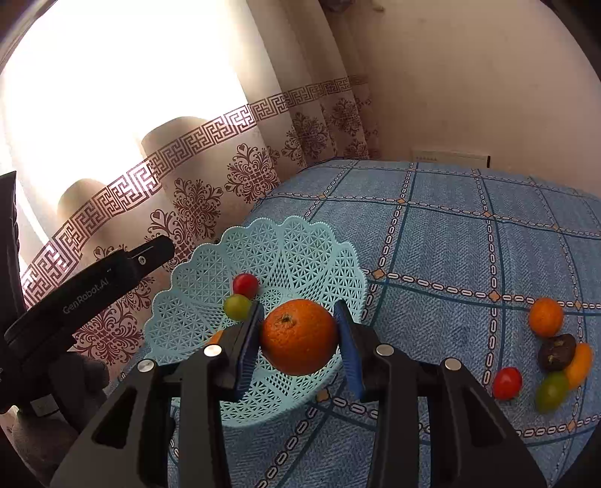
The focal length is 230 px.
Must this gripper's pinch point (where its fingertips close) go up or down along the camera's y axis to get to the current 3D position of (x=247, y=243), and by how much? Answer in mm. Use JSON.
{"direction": "up", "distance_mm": 41}

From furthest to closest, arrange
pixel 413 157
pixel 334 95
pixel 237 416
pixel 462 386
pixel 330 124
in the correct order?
pixel 413 157 → pixel 330 124 → pixel 334 95 → pixel 237 416 → pixel 462 386

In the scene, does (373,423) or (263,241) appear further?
(263,241)

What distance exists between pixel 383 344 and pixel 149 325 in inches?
8.87

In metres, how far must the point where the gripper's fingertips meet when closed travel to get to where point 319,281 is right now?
0.10

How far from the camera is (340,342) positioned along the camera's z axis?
0.10 metres

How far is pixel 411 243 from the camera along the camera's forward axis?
242 mm

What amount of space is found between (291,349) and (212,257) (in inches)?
8.25

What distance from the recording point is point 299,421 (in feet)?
0.47

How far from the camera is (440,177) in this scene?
13.00 inches

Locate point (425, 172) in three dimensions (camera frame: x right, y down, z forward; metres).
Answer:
(0.230, -0.136, 0.357)

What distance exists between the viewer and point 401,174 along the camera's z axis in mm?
369

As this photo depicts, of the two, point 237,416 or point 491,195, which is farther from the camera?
point 491,195

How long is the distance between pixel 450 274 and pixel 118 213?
1.463ft

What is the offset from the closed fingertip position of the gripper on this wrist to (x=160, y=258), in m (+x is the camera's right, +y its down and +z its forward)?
(-0.096, -0.029, 0.010)

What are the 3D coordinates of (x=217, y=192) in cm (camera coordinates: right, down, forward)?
(-17.4, -12.0, 46.8)

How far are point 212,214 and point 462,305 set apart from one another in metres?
0.47

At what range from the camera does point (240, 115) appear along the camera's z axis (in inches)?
14.84

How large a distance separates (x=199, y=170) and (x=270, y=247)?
27.7 centimetres

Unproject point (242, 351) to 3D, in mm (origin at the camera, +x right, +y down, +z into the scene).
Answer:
(-20, 38, 77)

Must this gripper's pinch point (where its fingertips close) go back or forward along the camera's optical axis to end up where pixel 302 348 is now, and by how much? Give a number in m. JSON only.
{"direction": "back", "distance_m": 0.039}

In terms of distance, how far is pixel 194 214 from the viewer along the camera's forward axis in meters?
0.43

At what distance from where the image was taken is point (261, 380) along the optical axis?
0.18 m

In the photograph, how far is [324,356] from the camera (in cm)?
9.3

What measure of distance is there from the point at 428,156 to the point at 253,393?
1.23 meters

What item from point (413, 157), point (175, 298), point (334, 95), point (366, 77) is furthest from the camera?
point (413, 157)

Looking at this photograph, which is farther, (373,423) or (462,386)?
(373,423)
